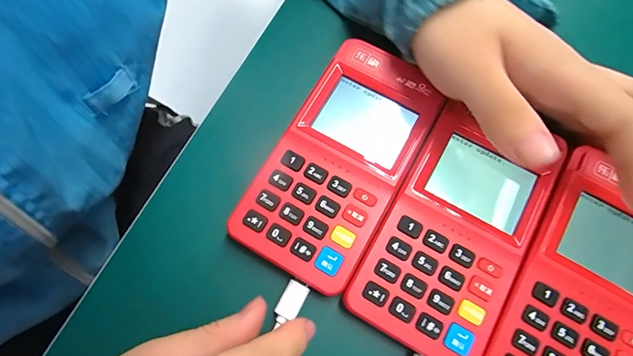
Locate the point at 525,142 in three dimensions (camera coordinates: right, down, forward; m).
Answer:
(0.086, -0.015, 0.149)

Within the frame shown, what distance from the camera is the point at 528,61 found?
162mm

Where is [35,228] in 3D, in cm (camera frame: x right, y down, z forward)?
(-15.7, 2.8, 20.2)

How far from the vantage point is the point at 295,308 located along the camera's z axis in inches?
7.02

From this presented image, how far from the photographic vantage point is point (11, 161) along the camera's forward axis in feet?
0.574

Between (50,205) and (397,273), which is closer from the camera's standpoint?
(397,273)

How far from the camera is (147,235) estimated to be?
0.215m

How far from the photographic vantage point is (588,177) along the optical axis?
7.52 inches

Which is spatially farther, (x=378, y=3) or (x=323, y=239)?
(x=378, y=3)

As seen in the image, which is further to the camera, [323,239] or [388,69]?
[388,69]

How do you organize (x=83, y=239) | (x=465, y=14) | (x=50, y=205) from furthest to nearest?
(x=83, y=239) → (x=50, y=205) → (x=465, y=14)

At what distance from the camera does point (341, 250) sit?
18.0 cm

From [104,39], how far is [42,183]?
8.9 centimetres

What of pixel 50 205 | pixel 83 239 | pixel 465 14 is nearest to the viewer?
pixel 465 14

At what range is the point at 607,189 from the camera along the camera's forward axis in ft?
0.617

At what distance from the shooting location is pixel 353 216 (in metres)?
0.183

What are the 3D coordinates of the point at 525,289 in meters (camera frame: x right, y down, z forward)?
(0.100, 0.054, 0.174)

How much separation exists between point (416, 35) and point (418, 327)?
0.142 m

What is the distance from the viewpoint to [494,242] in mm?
180

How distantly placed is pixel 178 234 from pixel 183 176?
0.038 meters

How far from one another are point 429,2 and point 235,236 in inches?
5.87

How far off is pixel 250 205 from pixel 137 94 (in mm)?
136

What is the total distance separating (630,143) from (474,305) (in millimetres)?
97
